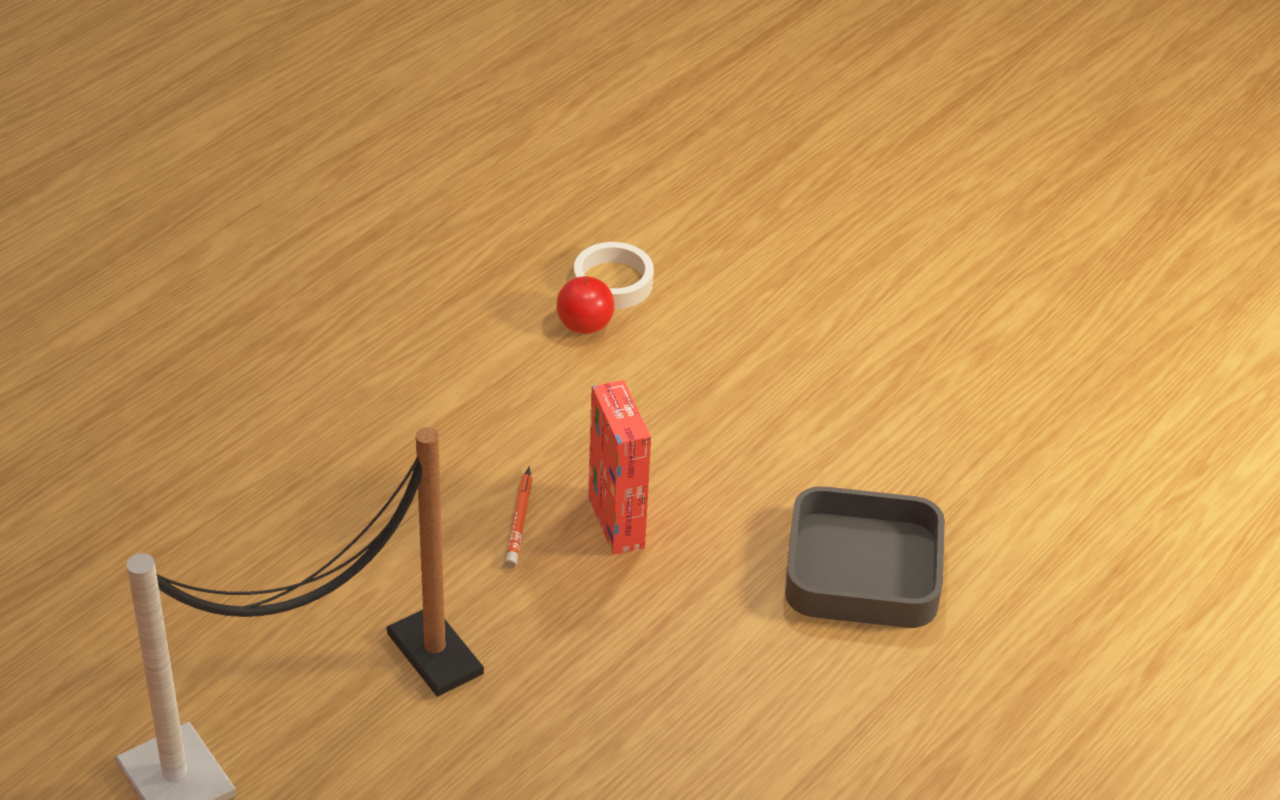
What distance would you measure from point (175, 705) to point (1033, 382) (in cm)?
108.6

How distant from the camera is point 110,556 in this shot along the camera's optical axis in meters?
2.499

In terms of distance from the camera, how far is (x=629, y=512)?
8.159ft

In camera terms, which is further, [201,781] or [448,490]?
[448,490]

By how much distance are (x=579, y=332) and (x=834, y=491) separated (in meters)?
0.391

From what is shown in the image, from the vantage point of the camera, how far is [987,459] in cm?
265.1

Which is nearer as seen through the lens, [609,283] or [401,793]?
[401,793]

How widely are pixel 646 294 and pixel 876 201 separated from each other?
1.150 feet

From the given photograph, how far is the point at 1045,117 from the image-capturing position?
122.71 inches

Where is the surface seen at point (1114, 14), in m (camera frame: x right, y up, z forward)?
(0.662, 0.538, 3.295)

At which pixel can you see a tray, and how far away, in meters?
(865, 557), 2.533 meters

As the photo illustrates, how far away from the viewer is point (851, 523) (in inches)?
101.11

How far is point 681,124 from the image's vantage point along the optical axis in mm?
3077

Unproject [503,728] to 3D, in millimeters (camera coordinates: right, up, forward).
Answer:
(-136, -327, 2352)

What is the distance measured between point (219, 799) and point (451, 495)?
0.464 m

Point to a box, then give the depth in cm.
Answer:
(619, 466), 243.3 cm

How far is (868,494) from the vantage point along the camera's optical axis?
2.551 meters

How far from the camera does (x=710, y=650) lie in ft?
7.989

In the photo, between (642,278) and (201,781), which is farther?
(642,278)
